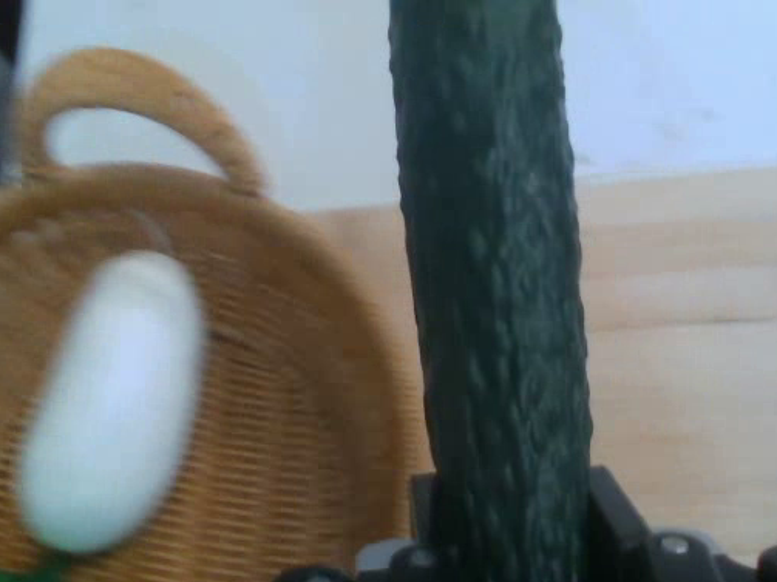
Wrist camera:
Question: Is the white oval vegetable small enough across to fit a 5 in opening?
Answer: Yes.

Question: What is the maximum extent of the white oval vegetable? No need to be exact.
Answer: It measures roughly 5 in.

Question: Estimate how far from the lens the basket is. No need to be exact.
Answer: It's roughly 16 in from the lens.

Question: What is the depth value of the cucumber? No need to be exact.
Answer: Estimated at 6 in.

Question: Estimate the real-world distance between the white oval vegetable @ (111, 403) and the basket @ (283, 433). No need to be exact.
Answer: Roughly 3 in.

